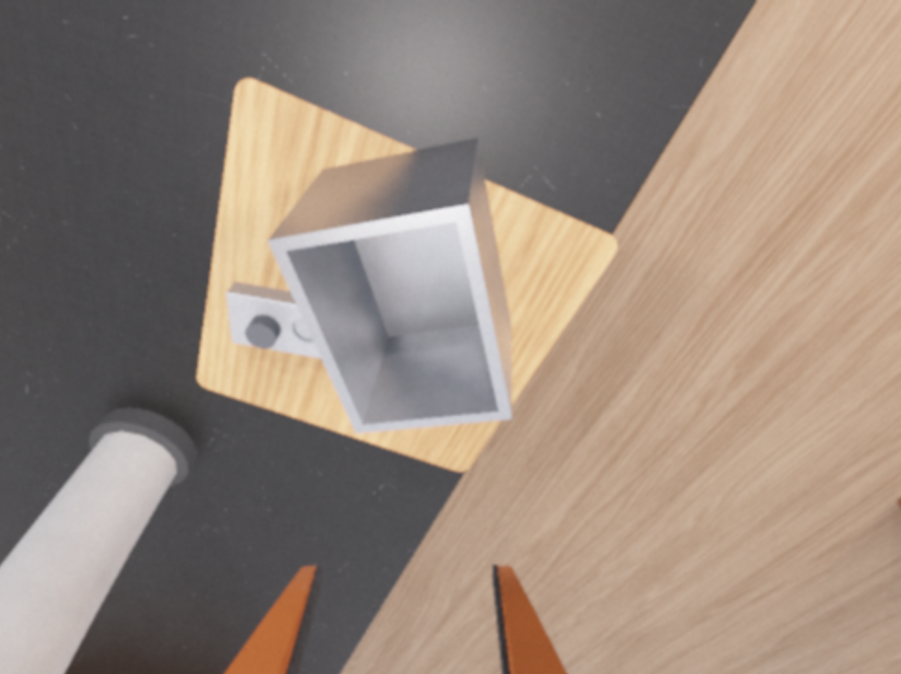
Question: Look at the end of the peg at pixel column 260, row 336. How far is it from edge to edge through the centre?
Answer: 2.2 centimeters.

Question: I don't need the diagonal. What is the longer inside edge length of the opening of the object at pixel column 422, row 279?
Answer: 11.9 centimeters.

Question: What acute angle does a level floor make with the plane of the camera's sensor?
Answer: 37 degrees.

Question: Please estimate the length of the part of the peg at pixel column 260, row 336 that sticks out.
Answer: 1.2 centimeters.

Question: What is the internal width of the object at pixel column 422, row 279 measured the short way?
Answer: 8.4 centimeters.

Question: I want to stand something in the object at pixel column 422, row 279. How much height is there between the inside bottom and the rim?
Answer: 9.1 centimeters.

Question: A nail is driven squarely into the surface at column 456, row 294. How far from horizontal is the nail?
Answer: 90 degrees.

